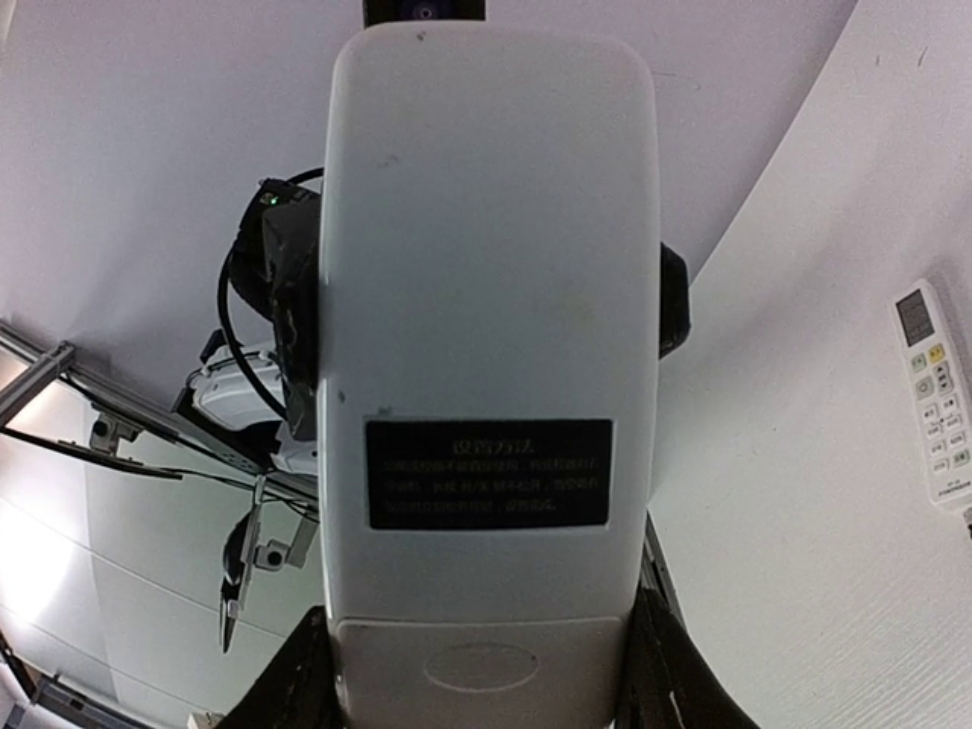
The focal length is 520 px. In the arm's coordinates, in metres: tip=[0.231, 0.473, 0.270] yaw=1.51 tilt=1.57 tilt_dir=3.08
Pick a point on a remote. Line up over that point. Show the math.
Remote: pixel (922, 310)
Where the gripper would land: (949, 687)
Offset right in the image ≈ 0.143 m (as if seen from straight overhead; perspective puts the point's pixel left of the landing spot)
Offset up in the image ≈ 0.173 m
Image right, in the arm's axes = (cos(yaw), sin(yaw)) = (cos(1.51), sin(1.51)) = (0.061, 0.998)
Image up, in the arm's axes = (-sin(yaw), cos(yaw)) = (-0.998, 0.061)
Move = offset right × image right + offset up × image up = 0.143 × (0.061, 0.998) + 0.173 × (-0.998, 0.061) = (-0.164, 0.153) m
Target = tip + move = (0.231, 0.473) + (-0.164, 0.153) = (0.067, 0.626) m
Distance to move = √((-0.164)² + 0.153²) = 0.224 m
Lined up already (within 0.02 m)? 0.224 ≥ 0.02, so no
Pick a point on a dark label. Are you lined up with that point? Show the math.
Dark label: pixel (463, 474)
Where the gripper would land: (949, 687)
Offset right in the image ≈ 0.034 m (as if seen from straight overhead; perspective puts the point's pixel left of the landing spot)
Offset up in the image ≈ 0.002 m
Image right, in the arm's axes = (cos(yaw), sin(yaw)) = (cos(1.51), sin(1.51)) = (0.061, 0.998)
Image up, in the arm's axes = (-sin(yaw), cos(yaw)) = (-0.998, 0.061)
Move = offset right × image right + offset up × image up = 0.034 × (0.061, 0.998) + 0.002 × (-0.998, 0.061) = (0.000, 0.034) m
Target = tip + move = (0.231, 0.473) + (0.000, 0.034) = (0.231, 0.507) m
Distance to move = √(0.000² + 0.034²) = 0.034 m
Lined up (within 0.02 m)? 0.034 ≥ 0.02, so no
